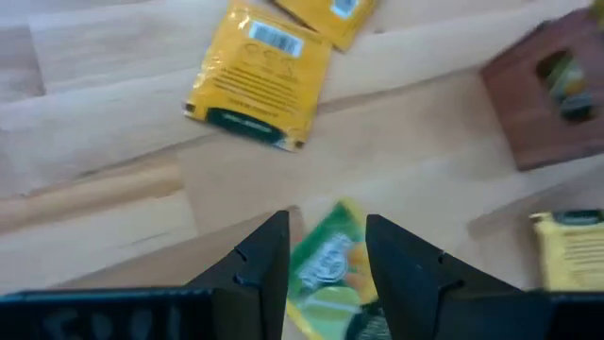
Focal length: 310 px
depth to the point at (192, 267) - 5.8 inches.
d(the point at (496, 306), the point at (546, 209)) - 8.0 inches.
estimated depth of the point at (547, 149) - 7.2 inches.
